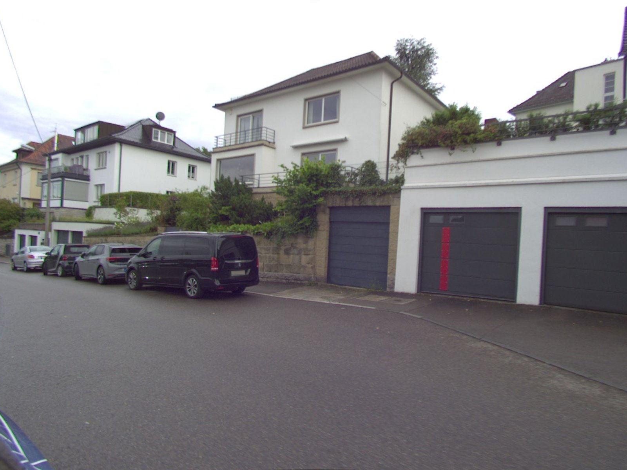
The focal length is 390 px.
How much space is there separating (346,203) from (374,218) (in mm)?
1112

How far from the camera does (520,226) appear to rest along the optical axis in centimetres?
996

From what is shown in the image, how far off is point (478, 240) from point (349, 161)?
10908mm

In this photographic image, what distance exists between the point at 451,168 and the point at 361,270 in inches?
169

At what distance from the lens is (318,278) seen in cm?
1406

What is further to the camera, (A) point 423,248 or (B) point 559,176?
(A) point 423,248

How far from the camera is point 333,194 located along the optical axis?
13.7m

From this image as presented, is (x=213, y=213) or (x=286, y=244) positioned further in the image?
(x=213, y=213)

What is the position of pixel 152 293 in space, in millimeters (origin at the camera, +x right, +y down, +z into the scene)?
(-5201, 1836, 12723)

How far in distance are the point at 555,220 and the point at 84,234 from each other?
28.1 m

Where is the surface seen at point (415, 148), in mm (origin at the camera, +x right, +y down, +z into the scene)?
(3165, -2589, 12009)

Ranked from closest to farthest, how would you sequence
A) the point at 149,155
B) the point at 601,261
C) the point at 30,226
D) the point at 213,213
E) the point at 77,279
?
the point at 601,261 → the point at 77,279 → the point at 213,213 → the point at 30,226 → the point at 149,155

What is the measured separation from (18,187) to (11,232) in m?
15.7

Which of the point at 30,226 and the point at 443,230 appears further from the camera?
the point at 30,226

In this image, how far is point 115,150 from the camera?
37.5 m

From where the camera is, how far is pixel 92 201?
40.1 metres

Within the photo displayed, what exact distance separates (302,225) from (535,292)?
7.93 metres

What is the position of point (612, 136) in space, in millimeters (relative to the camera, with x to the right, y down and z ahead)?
(6945, -2209, 8995)

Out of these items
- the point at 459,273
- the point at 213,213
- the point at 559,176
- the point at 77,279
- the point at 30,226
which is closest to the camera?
the point at 559,176

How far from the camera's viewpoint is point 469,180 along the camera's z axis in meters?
10.9

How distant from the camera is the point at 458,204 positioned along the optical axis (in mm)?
10875

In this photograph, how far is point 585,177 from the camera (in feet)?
29.7

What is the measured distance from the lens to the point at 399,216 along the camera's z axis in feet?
39.7
